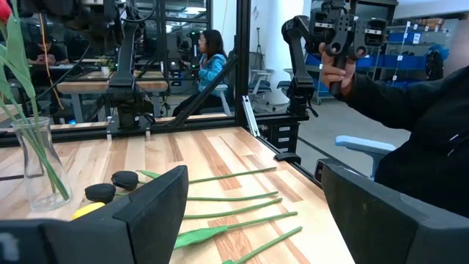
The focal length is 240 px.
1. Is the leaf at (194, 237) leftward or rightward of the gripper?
Pretty sure it's left.
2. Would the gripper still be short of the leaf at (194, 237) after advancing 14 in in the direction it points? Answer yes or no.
No
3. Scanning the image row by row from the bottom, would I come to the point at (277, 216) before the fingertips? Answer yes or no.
Yes.
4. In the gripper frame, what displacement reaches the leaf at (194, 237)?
It's 2.8 in left, 7.9 in down and 6.9 in forward.
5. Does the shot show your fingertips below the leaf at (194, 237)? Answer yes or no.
No.
